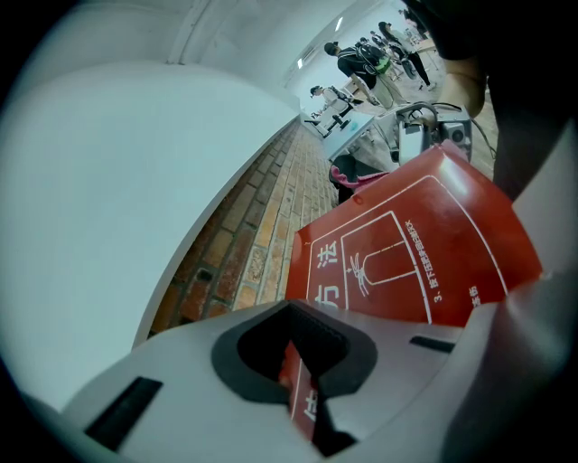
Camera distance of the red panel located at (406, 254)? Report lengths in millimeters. 86 mm
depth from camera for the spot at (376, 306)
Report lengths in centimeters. 8.7 cm
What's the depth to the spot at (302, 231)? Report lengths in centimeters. 17.0 cm
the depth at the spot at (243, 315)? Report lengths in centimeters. 7.9 cm
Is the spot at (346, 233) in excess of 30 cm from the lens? no
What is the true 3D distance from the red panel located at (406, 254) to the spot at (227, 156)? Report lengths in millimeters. 415 mm
